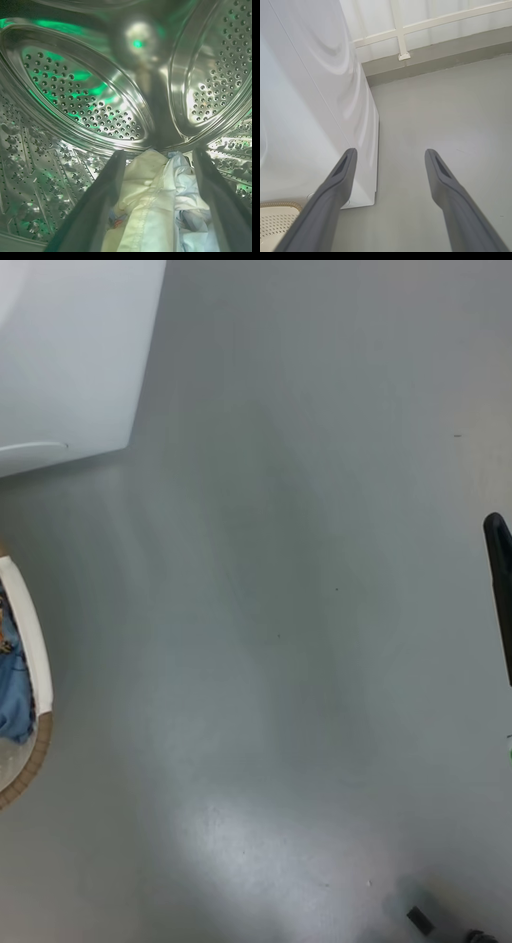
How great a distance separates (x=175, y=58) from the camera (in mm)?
292

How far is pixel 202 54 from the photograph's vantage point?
0.294 metres

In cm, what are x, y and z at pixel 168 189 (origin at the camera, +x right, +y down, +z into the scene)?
(4.5, 6.8, 17.5)

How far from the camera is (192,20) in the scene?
266mm

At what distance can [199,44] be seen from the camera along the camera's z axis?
0.288 metres

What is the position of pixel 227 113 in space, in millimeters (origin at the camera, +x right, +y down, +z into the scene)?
(203, -25, 314)

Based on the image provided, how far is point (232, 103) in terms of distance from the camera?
1.002 feet

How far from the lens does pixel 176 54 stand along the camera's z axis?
0.960 ft

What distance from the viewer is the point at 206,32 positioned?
27.5cm

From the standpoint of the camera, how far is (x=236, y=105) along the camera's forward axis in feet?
0.984

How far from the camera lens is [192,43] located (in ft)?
0.943
